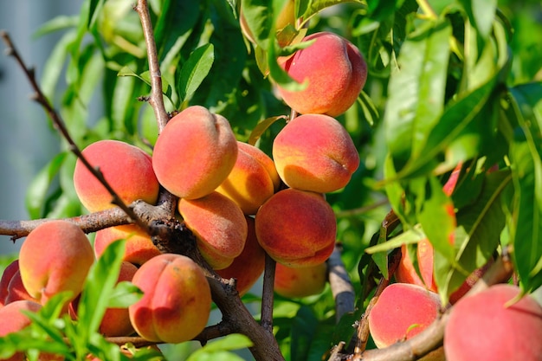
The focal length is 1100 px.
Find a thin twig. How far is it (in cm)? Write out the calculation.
Position in the image: (267, 293)
Endpoints: (267, 331), (268, 254)
Apparent span = √((268 − 267)² + (331 − 254)²) = 77 px
True span ≈ 6.4 cm
Distance from the camera = focal length × true span ÷ apparent span = 1100 × 6.4 ÷ 77 = 91.4 cm
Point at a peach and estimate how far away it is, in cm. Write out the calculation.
Position in the image: (194, 152)
Endpoints: (174, 194), (213, 113)
Apparent span = √((213 − 174)² + (194 − 113)²) = 90 px
True span ≈ 7.0 cm
Distance from the camera = focal length × true span ÷ apparent span = 1100 × 7.0 ÷ 90 = 85.6 cm
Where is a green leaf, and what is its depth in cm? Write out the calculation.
Position in the image: (416, 91)
Endpoints: (397, 167), (435, 23)
Apparent span = √((435 − 397)² + (167 − 23)²) = 149 px
True span ≈ 10.0 cm
Distance from the camera = focal length × true span ÷ apparent span = 1100 × 10.0 ÷ 149 = 73.8 cm
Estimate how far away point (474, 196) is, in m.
0.789
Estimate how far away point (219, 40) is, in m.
1.224
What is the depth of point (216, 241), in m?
0.871
